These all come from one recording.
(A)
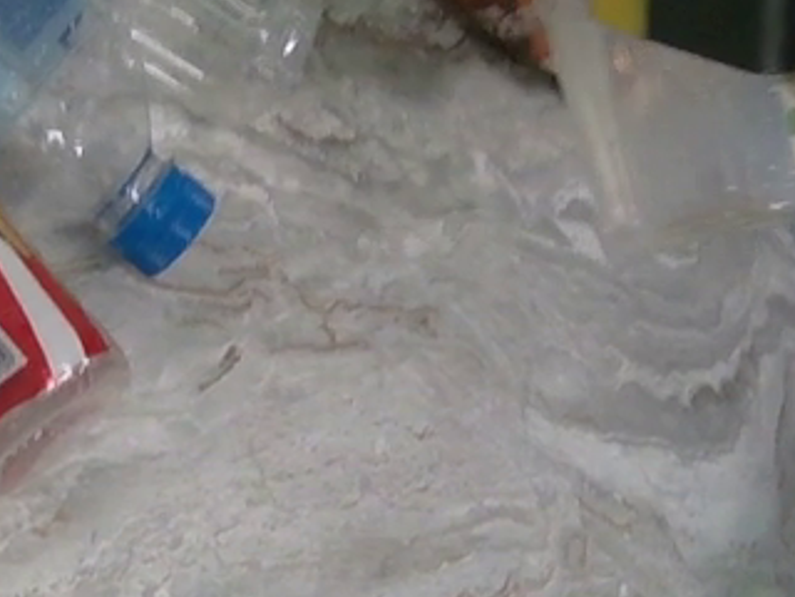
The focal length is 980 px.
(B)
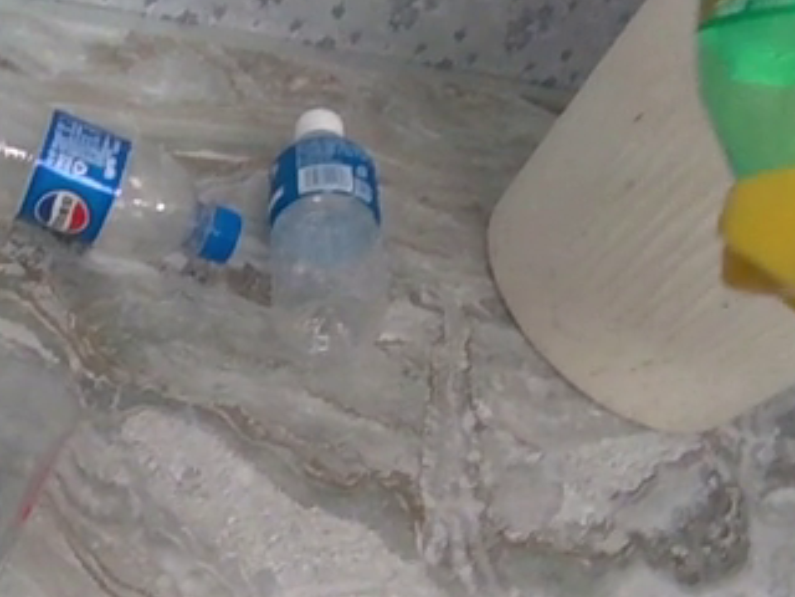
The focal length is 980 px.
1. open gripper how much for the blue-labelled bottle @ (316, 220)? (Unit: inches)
2.4 inches.
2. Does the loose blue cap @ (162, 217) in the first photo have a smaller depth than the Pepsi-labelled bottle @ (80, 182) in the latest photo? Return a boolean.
True
